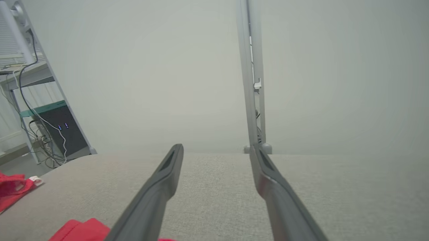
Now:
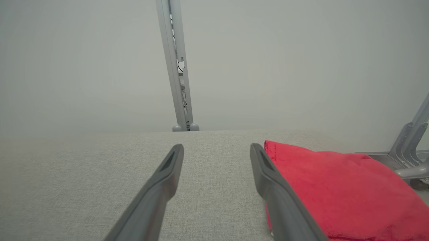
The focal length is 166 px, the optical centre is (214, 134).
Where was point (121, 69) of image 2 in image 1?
[201, 92]
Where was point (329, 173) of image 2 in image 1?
out of view
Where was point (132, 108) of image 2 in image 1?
[207, 127]
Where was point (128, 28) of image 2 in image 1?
[210, 55]
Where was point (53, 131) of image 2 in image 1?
[142, 145]
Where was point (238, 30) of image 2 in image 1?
[324, 42]
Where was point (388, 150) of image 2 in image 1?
out of view
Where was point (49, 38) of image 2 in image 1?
[146, 70]
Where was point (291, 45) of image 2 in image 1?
[393, 52]
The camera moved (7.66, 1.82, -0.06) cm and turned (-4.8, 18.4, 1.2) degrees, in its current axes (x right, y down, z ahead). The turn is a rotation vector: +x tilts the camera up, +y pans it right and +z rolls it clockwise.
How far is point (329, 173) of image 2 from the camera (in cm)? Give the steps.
Match in image 1: out of view, so can't triangulate
Depth by eye ≈ 21.8 cm
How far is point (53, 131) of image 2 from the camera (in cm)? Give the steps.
Match in image 1: (142, 145)
Lens distortion: too large to triangulate
Depth by eye ≈ 72.2 cm
